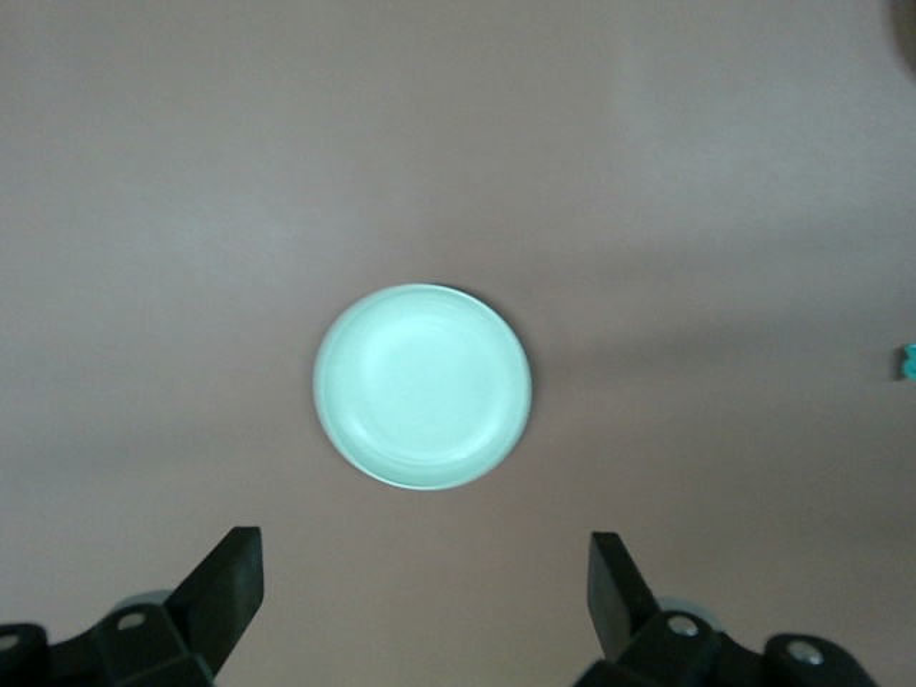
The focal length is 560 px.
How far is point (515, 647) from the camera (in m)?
0.608
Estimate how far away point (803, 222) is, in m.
0.526
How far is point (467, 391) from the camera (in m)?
0.550
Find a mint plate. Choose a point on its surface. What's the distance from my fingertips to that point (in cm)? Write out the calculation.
Where the fingertips would meet: at (427, 559), depth: about 16.4 cm
Mint plate: at (422, 385), depth: about 54.9 cm
Forward = object depth - fingertip depth = 54.9 - 16.4 = 38.5 cm
Right of the fingertips: about -2.9 cm
Down from the fingertips: about -2.7 cm
Total distance = sqrt(forward^2 + right^2 + down^2) = sqrt(38.5^2 + (-2.9)^2 + (-2.7)^2) = 38.7 cm
